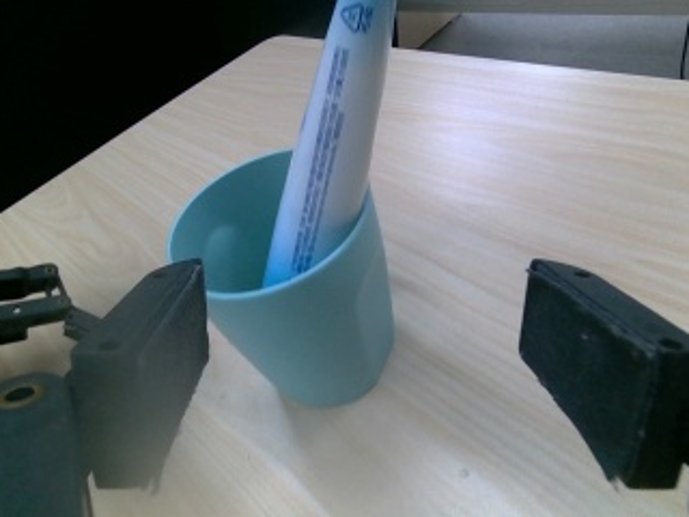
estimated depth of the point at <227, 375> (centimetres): 25.7
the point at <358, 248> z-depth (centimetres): 16.7
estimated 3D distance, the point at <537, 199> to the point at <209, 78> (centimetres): 44.3
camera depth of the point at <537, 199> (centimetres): 29.7
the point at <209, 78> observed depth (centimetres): 57.6
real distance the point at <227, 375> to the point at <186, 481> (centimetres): 5.7
